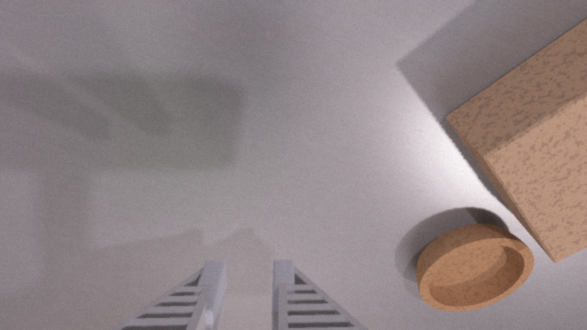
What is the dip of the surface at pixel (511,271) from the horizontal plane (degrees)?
78°.
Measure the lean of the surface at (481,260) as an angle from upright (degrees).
90°.
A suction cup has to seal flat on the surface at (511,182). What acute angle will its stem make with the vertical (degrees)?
0°.
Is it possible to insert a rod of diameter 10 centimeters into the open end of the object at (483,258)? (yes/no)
No.
